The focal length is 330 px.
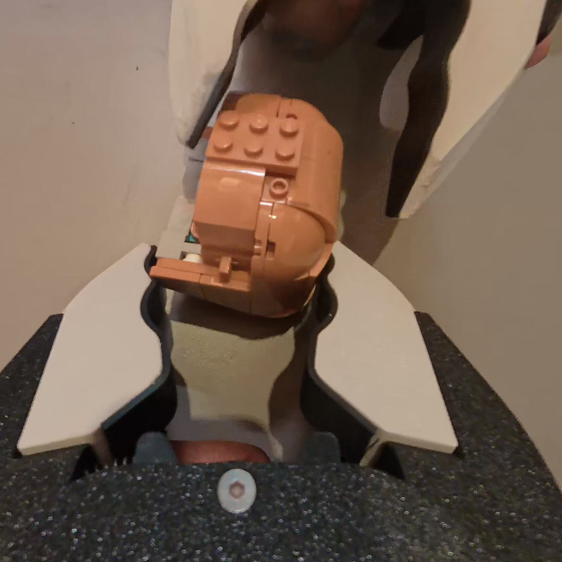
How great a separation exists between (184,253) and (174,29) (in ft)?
0.20

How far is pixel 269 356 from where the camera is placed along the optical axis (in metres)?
0.14

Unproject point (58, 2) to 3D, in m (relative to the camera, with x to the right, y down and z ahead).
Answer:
(-0.120, -0.149, 0.153)

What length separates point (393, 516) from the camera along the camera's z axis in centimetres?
5.1

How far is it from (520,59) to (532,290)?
0.12 meters

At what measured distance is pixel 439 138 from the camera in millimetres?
94

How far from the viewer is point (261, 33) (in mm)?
176

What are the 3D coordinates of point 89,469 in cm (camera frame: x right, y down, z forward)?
(-3.7, 3.5, 5.8)

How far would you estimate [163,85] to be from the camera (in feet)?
0.52

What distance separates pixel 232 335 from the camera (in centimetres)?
14.0

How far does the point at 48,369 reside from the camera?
0.222 ft

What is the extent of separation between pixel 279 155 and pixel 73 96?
0.444ft

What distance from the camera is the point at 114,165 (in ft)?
0.47

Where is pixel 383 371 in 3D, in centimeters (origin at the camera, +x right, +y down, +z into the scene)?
(2.2, 2.0, 7.8)

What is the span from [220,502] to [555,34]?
305 mm

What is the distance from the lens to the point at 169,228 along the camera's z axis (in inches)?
4.18
